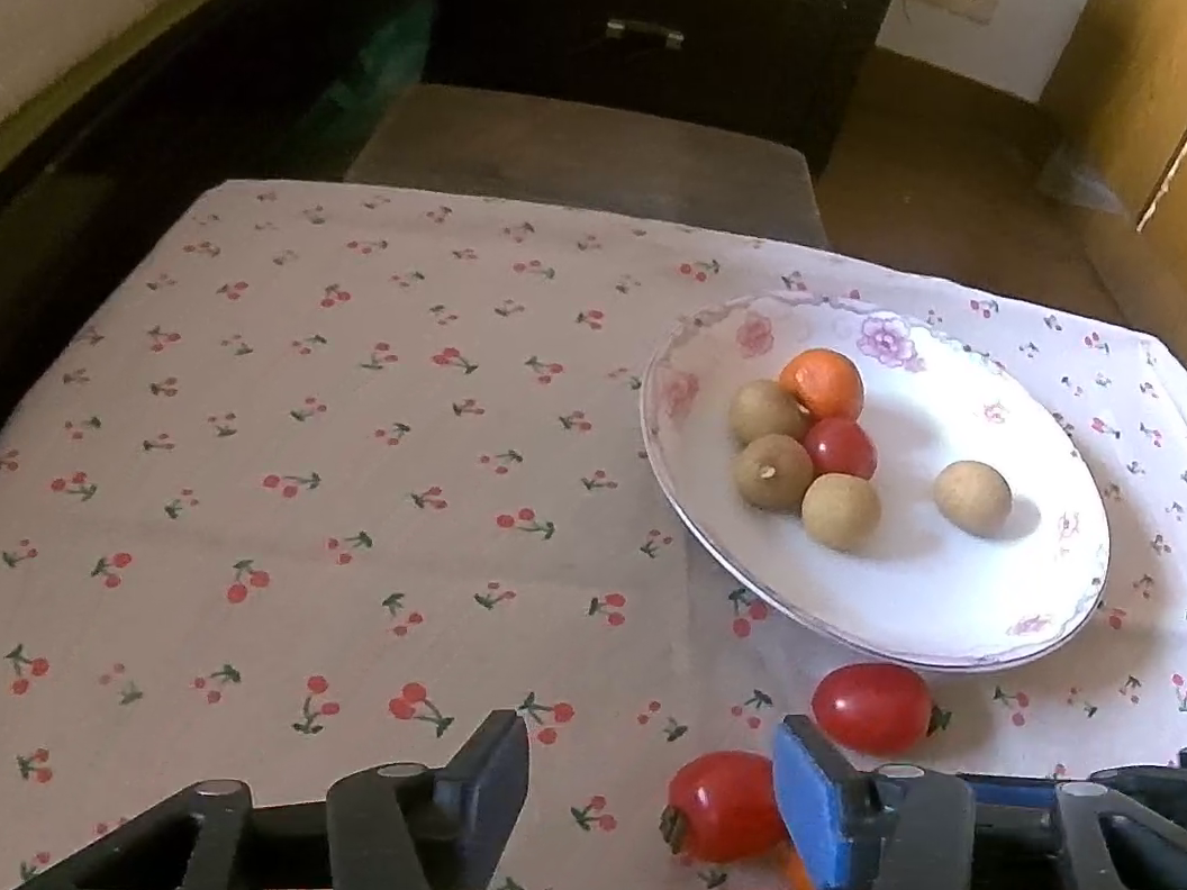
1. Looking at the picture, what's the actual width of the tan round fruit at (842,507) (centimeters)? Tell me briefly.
Best guess: 3 cm.
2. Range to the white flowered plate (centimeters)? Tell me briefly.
Roughly 29 cm from the viewpoint.
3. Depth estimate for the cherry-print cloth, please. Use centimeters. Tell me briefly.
The camera is 27 cm from the cherry-print cloth.
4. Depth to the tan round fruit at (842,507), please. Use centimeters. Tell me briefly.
That's 28 cm.
